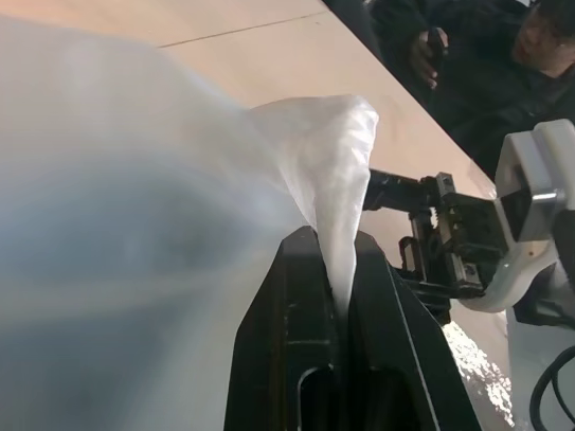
### Is it the case that the surface at x=569, y=94 is closer to the camera than the surface at x=321, y=319?
nope

### From where the camera stands, is the surface at x=360, y=184 or the surface at x=439, y=145 closer?
the surface at x=360, y=184

### Is the distance from the camera to the surface at x=452, y=230 greater than the distance to the surface at x=347, y=323?
yep

### How far would I have to move to get from the surface at x=321, y=319 to the surface at x=569, y=94 in a straight line?
1118 mm

### I'm wondering how far the surface at x=452, y=230 is from the surface at x=439, y=145.
428 mm

### I'd like the distance from the camera to the surface at x=343, y=418.
62 mm

### how far the surface at x=347, y=323 from the surface at x=343, y=418
14 mm

